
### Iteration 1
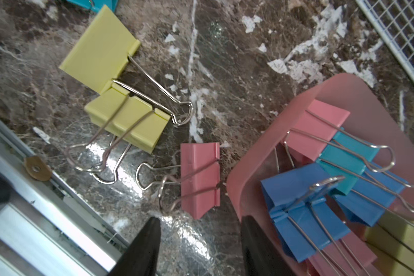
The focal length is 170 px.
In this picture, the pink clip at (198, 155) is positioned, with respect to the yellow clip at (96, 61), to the right.
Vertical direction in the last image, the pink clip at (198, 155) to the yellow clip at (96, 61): up.

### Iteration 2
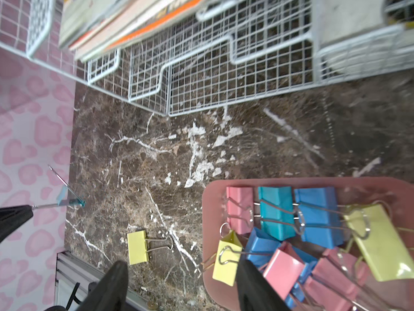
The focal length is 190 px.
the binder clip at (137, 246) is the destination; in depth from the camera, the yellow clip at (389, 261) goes farther
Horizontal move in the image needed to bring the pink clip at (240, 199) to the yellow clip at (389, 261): right.
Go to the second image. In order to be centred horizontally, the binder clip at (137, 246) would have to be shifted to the right.
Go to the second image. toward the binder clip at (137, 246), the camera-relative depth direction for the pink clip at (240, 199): farther
